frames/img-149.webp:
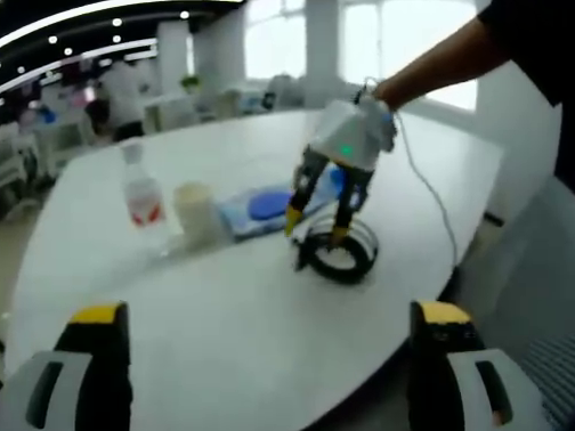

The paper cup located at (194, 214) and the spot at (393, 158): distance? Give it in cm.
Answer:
~66.9 centimeters
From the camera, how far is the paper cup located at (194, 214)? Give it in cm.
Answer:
~33.1 centimeters
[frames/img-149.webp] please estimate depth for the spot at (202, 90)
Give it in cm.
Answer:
~283.1 centimeters
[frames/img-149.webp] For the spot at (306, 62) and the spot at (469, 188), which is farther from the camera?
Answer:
The spot at (306, 62)
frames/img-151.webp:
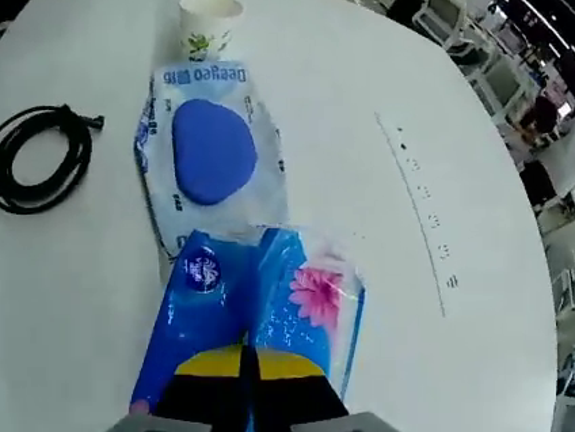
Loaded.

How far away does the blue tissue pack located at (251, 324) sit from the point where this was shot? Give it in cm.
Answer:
~10.9 centimeters
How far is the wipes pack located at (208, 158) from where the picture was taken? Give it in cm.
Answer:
~24.0 centimeters
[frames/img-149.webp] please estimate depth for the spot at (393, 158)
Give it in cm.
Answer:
~74.7 centimeters
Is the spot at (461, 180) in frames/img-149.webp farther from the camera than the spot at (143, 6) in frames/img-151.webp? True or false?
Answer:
True
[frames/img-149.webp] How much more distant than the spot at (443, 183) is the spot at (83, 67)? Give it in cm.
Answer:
~113.6 centimeters
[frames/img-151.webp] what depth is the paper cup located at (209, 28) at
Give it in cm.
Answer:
~24.0 centimeters
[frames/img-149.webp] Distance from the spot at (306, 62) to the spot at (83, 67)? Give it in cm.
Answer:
~305.9 centimeters
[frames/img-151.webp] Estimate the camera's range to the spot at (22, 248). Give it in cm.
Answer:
~15.4 centimeters
